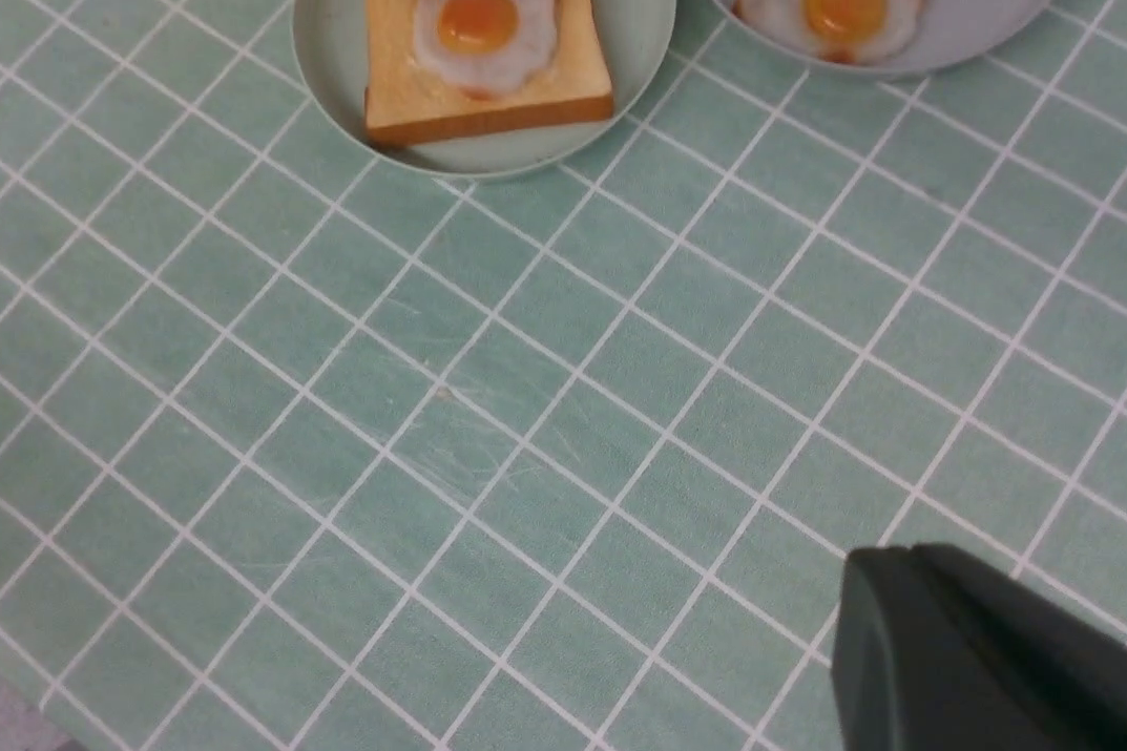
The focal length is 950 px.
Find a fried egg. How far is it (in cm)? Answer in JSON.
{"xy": [485, 35], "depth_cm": 45.1}
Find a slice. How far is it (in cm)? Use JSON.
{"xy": [424, 111], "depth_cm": 45.1}
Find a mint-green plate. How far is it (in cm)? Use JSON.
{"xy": [321, 27], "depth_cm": 48.6}
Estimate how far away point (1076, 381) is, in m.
0.41
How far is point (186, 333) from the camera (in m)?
0.45
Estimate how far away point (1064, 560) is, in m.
0.39
